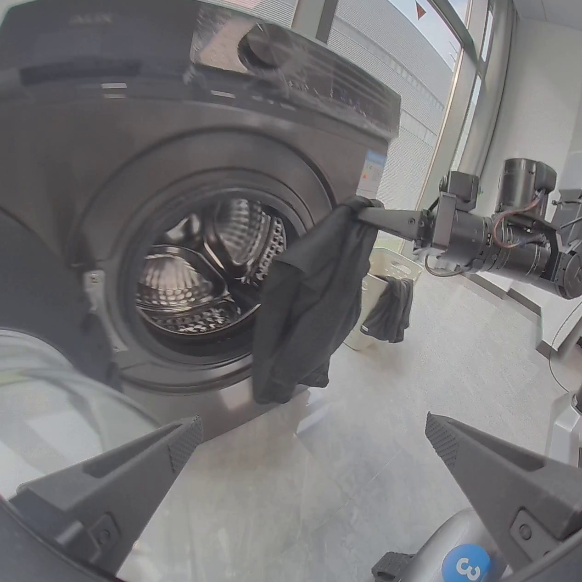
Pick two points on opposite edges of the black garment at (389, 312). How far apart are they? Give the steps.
Physical size ≈ 24.0 cm
Opposite edges: (380, 339), (402, 278)
Apparent size = √((402 - 380)² + (339 - 278)²) = 65 px
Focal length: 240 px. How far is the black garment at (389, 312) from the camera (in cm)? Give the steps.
Distance from the camera = focal length · physical size / apparent size = 240 · 24.0 / 65 = 88.6 cm
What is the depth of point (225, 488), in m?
0.474
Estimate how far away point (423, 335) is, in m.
1.208
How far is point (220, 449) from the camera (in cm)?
55.7
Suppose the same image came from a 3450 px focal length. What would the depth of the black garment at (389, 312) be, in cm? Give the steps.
Distance from the camera = focal length · physical size / apparent size = 3450 · 24.0 / 65 = 1273.8 cm
